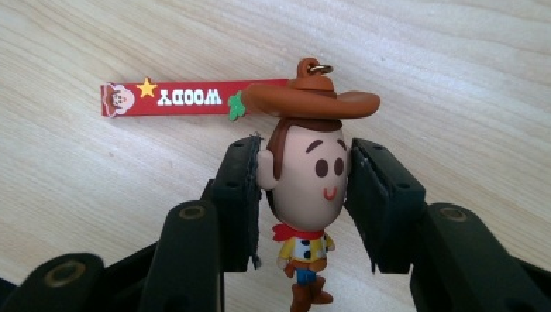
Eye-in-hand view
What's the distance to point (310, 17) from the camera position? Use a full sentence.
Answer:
The z-distance from the camera to point (310, 17) is 6 inches.
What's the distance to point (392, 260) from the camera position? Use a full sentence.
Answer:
The z-distance from the camera to point (392, 260) is 3 inches.
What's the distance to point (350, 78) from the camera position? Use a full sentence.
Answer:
The z-distance from the camera to point (350, 78) is 6 inches.
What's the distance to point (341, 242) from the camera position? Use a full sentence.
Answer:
The z-distance from the camera to point (341, 242) is 7 inches.
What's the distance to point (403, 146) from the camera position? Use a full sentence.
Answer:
The z-distance from the camera to point (403, 146) is 7 inches.
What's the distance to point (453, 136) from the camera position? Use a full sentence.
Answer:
The z-distance from the camera to point (453, 136) is 6 inches.
